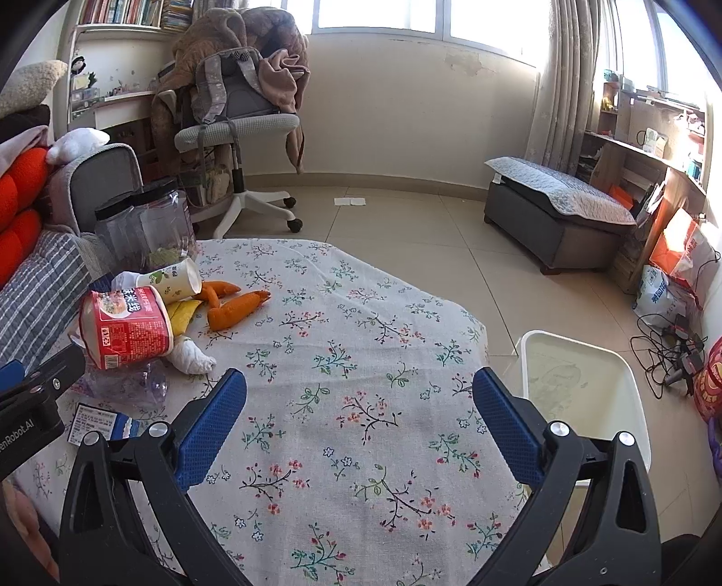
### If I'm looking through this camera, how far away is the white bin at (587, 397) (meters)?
About 0.327 m

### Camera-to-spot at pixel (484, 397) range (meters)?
About 0.093 m

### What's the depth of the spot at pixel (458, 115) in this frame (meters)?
About 1.357 m

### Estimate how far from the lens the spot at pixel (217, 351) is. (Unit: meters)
About 0.281 m

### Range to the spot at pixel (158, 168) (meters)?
About 1.063 m

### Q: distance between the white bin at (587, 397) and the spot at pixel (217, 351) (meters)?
About 0.554 m

